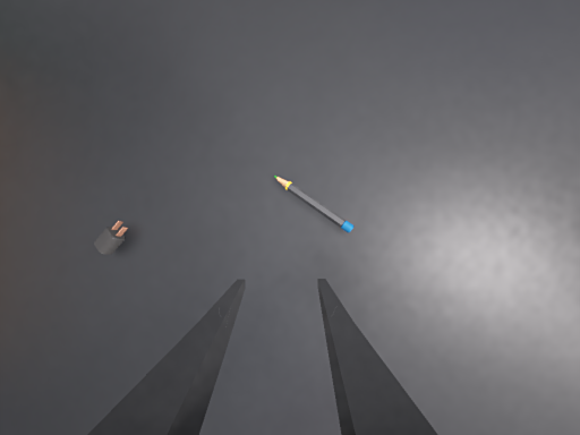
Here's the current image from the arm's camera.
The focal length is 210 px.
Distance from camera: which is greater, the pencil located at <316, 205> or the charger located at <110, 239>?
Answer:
the charger
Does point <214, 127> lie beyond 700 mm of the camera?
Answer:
no
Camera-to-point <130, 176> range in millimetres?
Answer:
about 315 mm
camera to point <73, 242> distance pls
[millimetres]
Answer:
about 326 mm
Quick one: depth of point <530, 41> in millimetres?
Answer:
about 212 mm
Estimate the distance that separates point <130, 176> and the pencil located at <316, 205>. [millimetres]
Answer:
about 286 mm
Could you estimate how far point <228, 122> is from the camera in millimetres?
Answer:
about 286 mm
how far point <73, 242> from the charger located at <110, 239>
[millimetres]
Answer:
about 103 mm
